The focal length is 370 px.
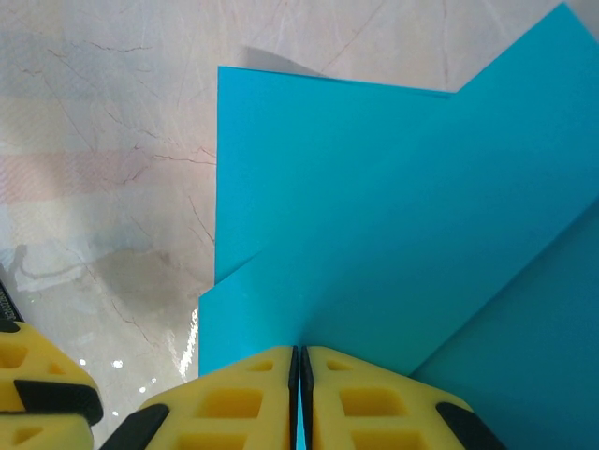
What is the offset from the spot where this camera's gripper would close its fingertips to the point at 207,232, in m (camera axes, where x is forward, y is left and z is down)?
(0.020, 0.028, -0.033)

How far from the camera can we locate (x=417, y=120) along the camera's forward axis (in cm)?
6.3

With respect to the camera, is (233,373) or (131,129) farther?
(131,129)

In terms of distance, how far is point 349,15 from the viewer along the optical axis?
2.67 inches

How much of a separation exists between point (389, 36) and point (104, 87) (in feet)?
0.38

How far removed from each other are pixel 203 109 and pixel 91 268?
0.418ft

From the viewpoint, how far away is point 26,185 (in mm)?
232

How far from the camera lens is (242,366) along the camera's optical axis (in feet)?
0.26

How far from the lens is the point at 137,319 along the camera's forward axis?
0.16m

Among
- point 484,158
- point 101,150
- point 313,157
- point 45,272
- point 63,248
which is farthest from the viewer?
point 45,272

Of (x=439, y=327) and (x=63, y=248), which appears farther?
(x=63, y=248)

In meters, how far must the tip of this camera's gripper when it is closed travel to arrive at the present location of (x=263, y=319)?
0.01

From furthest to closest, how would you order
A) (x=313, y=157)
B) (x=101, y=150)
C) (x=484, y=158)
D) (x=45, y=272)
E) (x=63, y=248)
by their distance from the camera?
(x=45, y=272) > (x=63, y=248) > (x=101, y=150) > (x=313, y=157) > (x=484, y=158)

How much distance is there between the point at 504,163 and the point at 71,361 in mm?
133

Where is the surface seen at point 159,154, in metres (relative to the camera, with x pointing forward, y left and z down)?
(0.121, 0.045, -0.024)

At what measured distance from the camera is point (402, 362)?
0.07 metres

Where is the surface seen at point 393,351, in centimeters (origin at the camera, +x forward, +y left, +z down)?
(7.4, -2.0, 2.5)

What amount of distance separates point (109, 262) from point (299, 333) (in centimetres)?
11.7

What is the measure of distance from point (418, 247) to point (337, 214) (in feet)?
0.06

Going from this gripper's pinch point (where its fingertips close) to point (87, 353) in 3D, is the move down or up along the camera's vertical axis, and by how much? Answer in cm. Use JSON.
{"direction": "down", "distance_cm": 4.2}

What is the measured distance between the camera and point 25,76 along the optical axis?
0.19 m

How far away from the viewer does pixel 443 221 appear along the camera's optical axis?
0.208 feet

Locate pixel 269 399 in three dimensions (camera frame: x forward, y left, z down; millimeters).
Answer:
(65, 5, 31)

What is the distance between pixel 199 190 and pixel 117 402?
16.0cm

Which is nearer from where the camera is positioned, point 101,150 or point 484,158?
point 484,158

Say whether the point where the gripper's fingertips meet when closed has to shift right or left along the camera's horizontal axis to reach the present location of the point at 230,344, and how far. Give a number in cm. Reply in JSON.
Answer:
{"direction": "left", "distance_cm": 2.1}

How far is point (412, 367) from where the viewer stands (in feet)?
0.24
